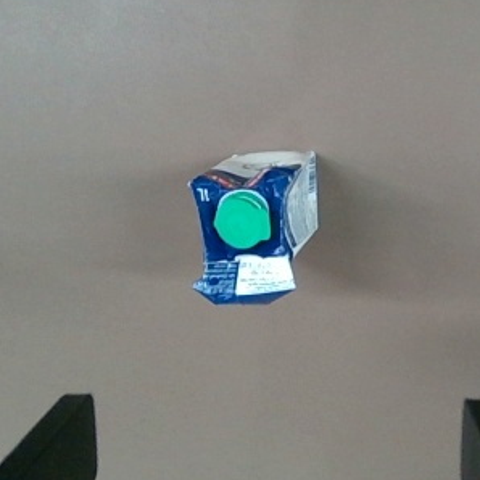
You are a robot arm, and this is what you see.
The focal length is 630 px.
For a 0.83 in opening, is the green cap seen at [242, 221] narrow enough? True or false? false
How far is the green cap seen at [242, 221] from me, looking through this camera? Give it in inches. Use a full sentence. Measured from the camera, the green cap seen at [242, 221] is 14.3 in away.
